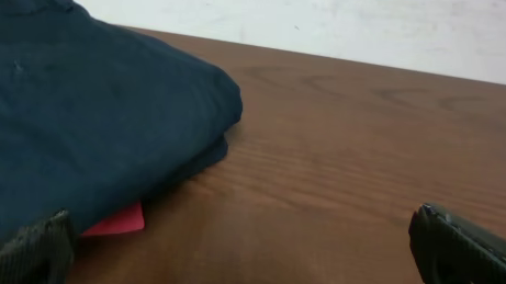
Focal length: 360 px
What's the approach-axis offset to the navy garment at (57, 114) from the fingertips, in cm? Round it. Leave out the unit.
11
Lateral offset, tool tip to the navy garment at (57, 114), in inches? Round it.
4 left
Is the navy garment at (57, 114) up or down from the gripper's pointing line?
down
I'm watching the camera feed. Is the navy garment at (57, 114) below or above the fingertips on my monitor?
above
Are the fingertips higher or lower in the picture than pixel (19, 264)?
higher
